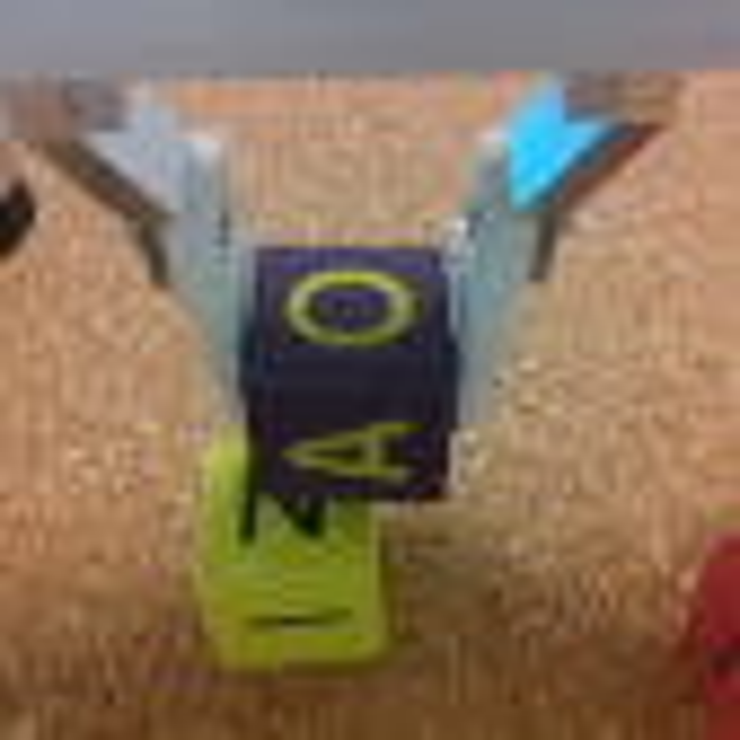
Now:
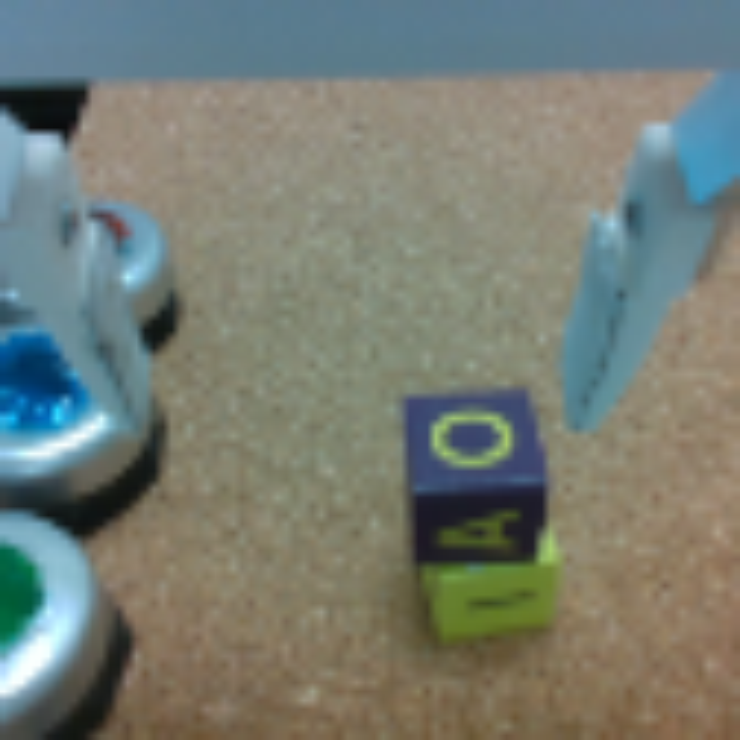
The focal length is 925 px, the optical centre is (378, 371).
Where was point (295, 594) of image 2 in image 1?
[50, 586]
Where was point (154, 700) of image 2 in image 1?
out of view
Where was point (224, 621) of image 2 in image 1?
out of view
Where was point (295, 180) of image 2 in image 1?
[222, 87]
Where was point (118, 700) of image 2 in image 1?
out of view
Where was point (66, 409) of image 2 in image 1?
out of view
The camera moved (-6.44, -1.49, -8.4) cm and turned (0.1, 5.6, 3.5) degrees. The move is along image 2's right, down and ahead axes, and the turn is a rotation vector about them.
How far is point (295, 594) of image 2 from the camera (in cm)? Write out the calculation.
Match in image 1: (50, 586)
Lens distortion: small
Corrected for the turn = (50, 586) rotated by (-0.1, -5.6, -3.5) degrees = (-41, 620)
Shift in x = -41 - 295 = -336 px
Pixels from centre = -41 - 378 = -419 px
Depth = (focal length * move right - pixels from centre * move ahead) / shift = (925 * (-6.44) - (-419) * (-8.4)) / (-336) = (-5957 - 3519.6) / (-336) = -9476.6 / (-336) = 28.2 cm
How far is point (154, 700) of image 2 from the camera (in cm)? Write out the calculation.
Match in image 1: out of view, so can't triangulate
Estimated depth ≈ 26.1 cm
